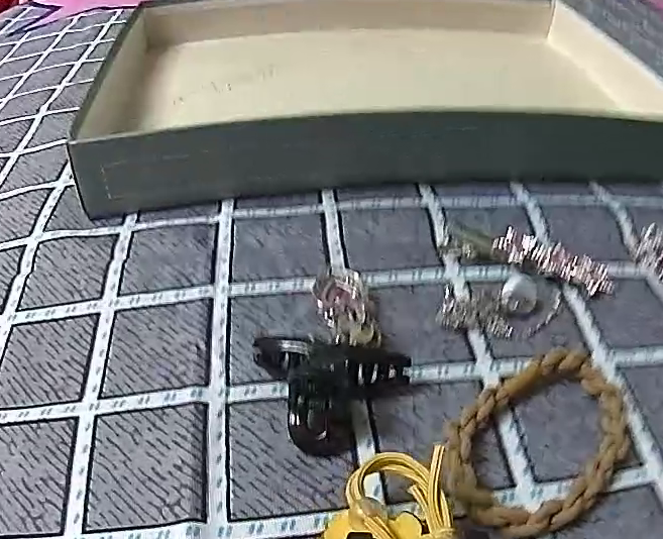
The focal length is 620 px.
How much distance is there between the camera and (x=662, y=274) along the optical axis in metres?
0.212

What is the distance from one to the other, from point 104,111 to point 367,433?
19.6 cm

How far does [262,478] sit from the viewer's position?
0.150 metres

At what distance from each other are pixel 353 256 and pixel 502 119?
8.3 centimetres

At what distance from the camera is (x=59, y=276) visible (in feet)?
0.694

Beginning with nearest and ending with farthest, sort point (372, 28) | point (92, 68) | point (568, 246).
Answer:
point (568, 246), point (92, 68), point (372, 28)

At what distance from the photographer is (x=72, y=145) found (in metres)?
0.216

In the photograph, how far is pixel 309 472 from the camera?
151 mm

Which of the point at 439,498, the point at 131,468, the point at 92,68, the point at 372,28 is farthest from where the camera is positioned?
the point at 372,28

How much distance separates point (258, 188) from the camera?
24.2cm

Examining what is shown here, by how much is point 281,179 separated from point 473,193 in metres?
0.077

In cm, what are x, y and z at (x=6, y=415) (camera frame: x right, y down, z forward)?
(-9.9, 3.8, 16.5)

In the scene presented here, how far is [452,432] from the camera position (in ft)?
0.496

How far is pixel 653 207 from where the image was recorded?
24.7cm

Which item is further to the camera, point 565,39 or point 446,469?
point 565,39

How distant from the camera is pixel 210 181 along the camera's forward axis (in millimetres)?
236

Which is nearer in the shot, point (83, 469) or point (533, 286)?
point (83, 469)

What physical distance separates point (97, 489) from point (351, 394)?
73mm

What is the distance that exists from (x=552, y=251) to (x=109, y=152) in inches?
6.53

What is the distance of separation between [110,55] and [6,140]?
7.3 cm

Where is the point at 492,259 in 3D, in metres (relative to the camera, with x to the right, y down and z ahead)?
(0.057, -0.004, 0.216)

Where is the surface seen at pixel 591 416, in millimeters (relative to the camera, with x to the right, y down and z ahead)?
(74, 40, 162)

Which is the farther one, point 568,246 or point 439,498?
point 568,246
